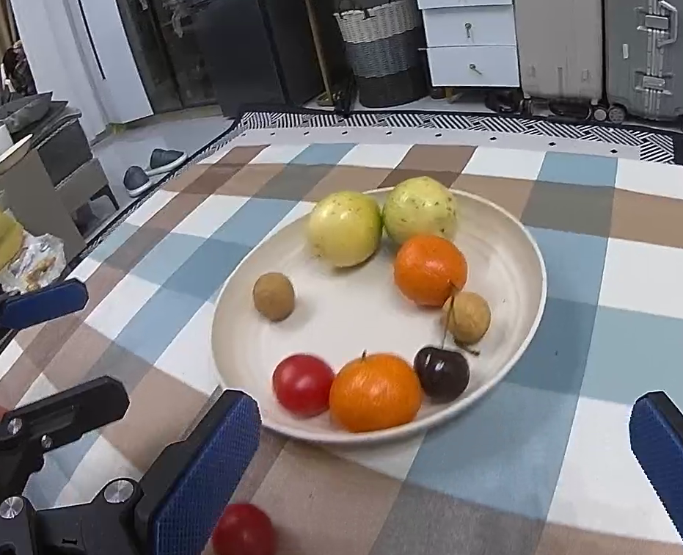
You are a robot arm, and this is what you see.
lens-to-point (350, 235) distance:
30 cm
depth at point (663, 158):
113 cm
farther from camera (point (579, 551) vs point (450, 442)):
point (450, 442)
